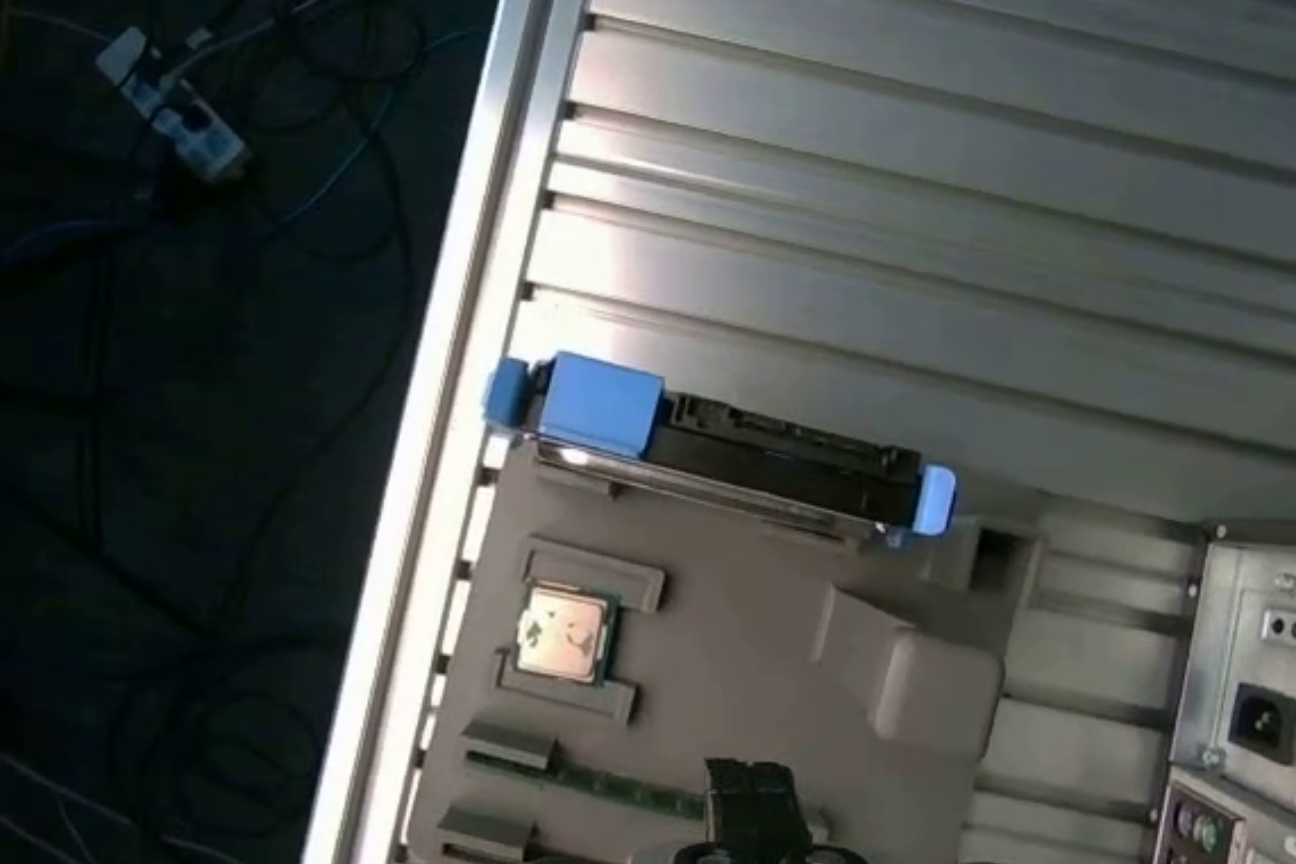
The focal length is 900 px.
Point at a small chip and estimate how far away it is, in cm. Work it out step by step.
Pixel: (566, 624)
Endpoints: (518, 623), (609, 641)
Apparent span = sqrt((609 - 518)^2 + (641 - 623)^2) = 93 px
Actual span: about 3.6 cm
Depth = focal length * actual span / apparent span = 900 * 3.6 / 93 = 34.8 cm
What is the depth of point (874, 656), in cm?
25.3
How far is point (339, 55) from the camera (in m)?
1.22
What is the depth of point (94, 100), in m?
1.20
